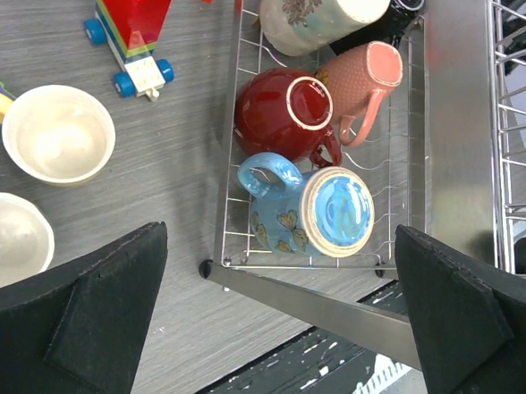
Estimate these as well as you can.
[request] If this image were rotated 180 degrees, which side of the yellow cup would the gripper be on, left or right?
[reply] Left
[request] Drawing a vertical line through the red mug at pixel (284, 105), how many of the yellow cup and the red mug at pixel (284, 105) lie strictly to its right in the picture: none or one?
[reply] None
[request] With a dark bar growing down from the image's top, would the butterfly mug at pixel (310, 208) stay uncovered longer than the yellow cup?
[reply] Yes
